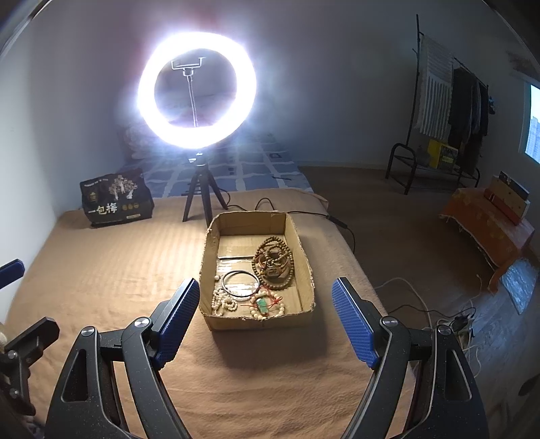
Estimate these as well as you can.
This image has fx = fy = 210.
Prompt: quick check: the surface at (156, 160) or the surface at (229, 346) closer to cam?
Response: Out of the surface at (156, 160) and the surface at (229, 346), closest to the camera is the surface at (229, 346).

Prompt: Give the depth of the surface at (316, 164) relative to the camera.
Response: The surface at (316, 164) is at a depth of 180.0 cm.

Prompt: The surface at (323, 349) vs the surface at (275, 163): is the first one farther from the camera? (yes/no)
Response: no

Prompt: Determine whether the surface at (225, 234) is located at a distance greater than 90 cm from the camera. (yes/no)
Response: no

Prompt: Report the depth value at the surface at (101, 245).
Response: Along the camera's viewing axis, the surface at (101, 245) is 44.1 cm out.

